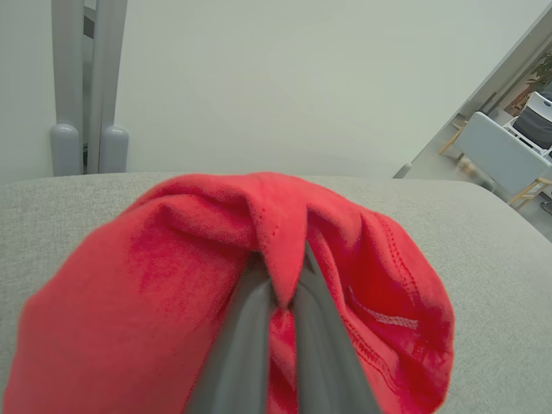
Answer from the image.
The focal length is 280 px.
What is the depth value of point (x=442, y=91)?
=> About 78.5 centimeters
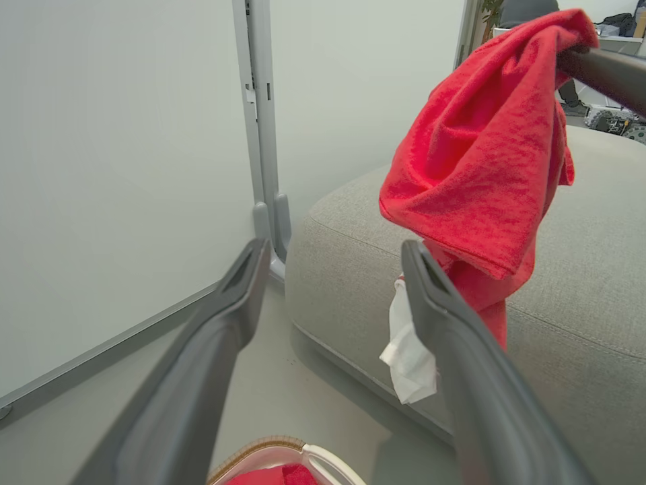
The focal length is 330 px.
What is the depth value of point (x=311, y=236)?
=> About 53.4 centimeters
